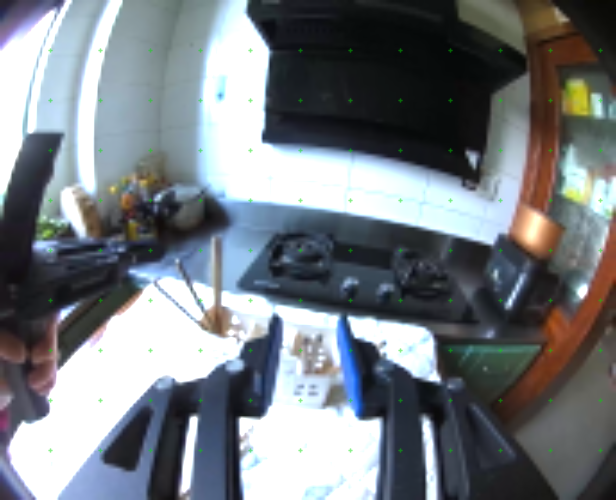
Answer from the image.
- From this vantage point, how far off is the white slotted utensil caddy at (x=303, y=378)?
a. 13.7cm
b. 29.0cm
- b
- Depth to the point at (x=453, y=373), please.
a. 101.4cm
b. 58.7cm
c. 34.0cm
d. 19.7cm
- b
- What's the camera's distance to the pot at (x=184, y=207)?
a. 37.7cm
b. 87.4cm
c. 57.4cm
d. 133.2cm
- b
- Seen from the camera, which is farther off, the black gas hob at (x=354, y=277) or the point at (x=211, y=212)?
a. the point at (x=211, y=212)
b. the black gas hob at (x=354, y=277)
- a
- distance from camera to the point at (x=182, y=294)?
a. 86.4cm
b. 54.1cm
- b
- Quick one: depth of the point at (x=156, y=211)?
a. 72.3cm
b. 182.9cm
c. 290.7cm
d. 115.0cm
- a
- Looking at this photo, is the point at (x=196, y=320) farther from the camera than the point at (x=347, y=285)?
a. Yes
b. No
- b
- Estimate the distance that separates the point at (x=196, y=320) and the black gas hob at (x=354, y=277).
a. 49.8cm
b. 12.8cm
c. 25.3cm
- a
